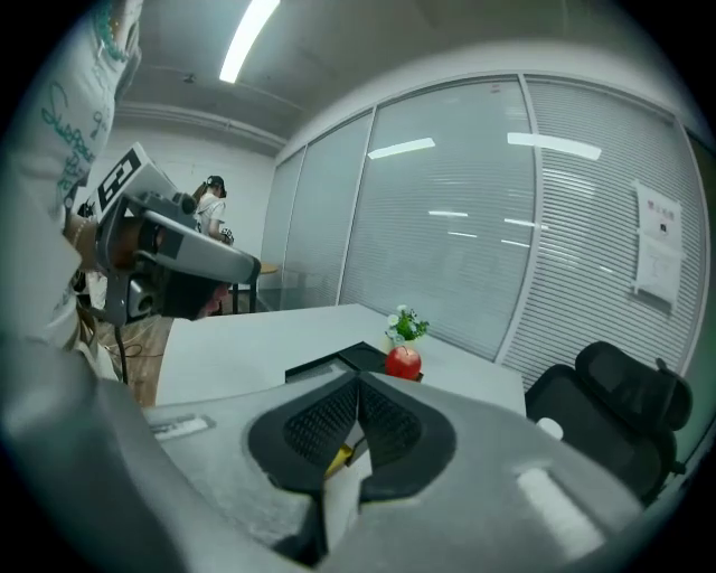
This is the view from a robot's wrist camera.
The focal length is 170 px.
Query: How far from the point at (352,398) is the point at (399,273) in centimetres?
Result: 92.7 cm
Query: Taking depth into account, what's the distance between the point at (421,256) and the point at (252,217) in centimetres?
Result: 288.5 cm
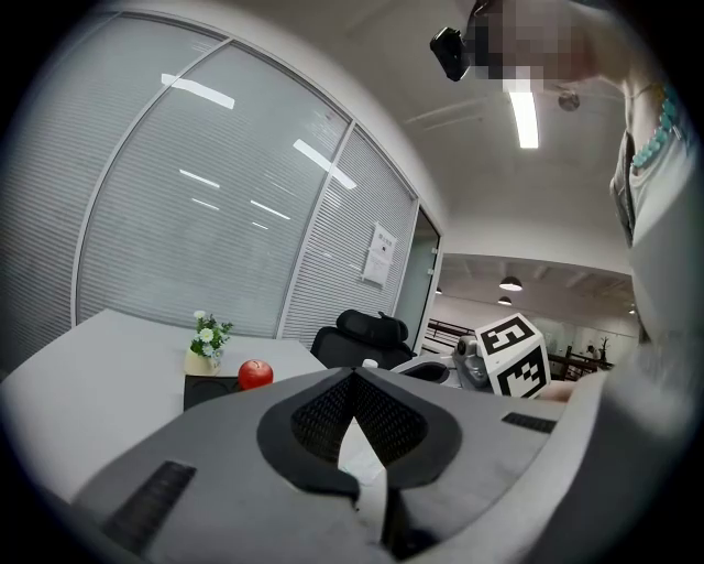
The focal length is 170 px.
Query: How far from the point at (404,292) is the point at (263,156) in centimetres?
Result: 229.1 cm
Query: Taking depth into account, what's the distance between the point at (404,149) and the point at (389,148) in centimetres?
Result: 29.9 cm
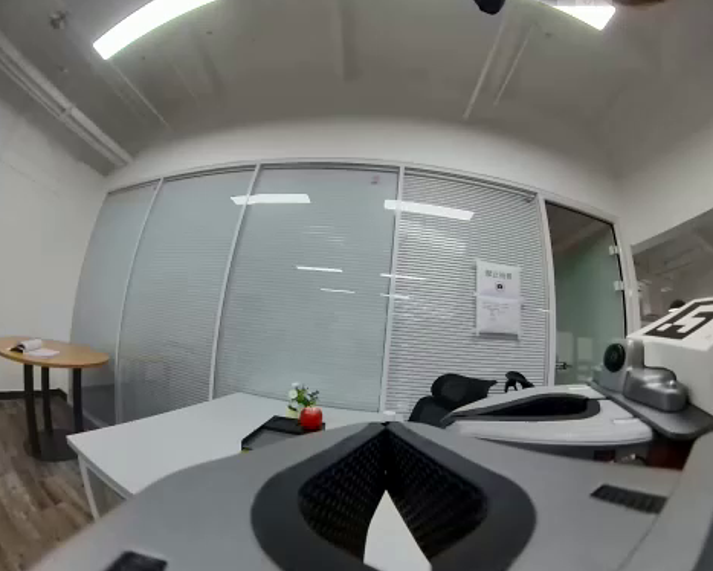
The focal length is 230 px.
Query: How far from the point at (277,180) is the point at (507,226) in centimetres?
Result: 173.1 cm
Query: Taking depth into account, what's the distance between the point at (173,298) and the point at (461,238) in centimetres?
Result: 211.9 cm
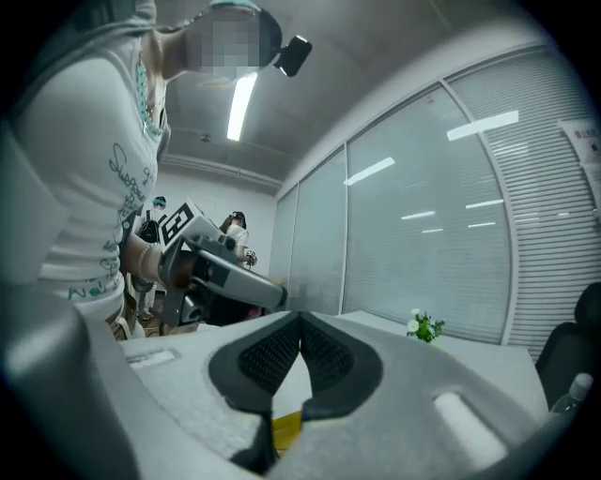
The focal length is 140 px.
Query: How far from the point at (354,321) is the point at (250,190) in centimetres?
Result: 326.2 cm
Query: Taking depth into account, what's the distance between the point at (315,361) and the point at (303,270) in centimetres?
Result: 175.5 cm
